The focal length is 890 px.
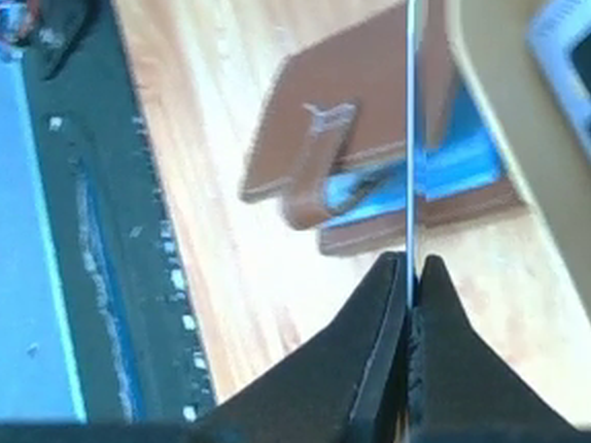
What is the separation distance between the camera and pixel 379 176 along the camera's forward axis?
0.285 meters

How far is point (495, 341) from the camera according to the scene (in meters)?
0.284

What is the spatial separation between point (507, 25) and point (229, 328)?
0.210 meters

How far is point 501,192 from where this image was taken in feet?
0.898

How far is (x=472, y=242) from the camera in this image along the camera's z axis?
0.964ft

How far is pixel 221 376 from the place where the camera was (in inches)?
16.39

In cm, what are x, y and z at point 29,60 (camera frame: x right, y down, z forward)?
(-17.2, -10.8, 61.7)

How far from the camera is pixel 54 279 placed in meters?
0.564

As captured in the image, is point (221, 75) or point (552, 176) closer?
point (552, 176)

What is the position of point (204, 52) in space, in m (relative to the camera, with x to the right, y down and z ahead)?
(-0.042, -0.083, 0.442)

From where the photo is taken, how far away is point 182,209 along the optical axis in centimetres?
45.2

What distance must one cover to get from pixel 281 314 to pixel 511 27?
17.2 centimetres

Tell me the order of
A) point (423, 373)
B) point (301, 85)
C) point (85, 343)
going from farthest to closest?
point (85, 343), point (301, 85), point (423, 373)

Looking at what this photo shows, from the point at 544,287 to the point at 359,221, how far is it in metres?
0.080

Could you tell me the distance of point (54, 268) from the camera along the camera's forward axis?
0.566 m

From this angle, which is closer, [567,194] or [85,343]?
[567,194]

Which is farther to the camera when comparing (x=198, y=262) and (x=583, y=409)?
(x=198, y=262)

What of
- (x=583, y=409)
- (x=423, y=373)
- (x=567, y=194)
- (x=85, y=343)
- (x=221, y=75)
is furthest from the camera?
(x=85, y=343)

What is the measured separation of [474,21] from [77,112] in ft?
1.162

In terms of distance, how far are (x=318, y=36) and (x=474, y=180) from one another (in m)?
0.120

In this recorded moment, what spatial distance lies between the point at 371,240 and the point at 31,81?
358 millimetres

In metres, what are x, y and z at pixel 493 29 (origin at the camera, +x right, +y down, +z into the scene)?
(0.058, -0.056, 0.250)

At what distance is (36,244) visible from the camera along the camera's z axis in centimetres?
59.3
